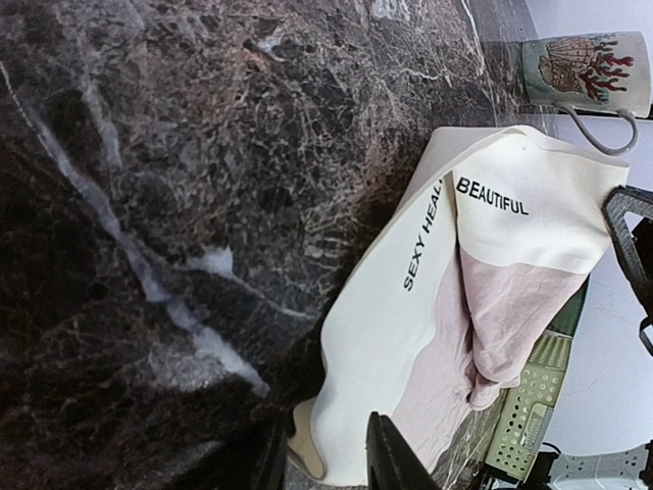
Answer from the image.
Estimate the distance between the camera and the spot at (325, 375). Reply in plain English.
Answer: Estimated at 106mm.
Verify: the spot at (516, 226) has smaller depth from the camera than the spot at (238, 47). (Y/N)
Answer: N.
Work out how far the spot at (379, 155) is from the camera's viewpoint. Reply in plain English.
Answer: About 115mm from the camera.
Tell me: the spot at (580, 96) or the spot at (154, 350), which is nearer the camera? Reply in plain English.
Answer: It's the spot at (154, 350).
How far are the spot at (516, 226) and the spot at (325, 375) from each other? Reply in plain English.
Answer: Around 121mm.
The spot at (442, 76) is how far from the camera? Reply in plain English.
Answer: It's about 146mm away.
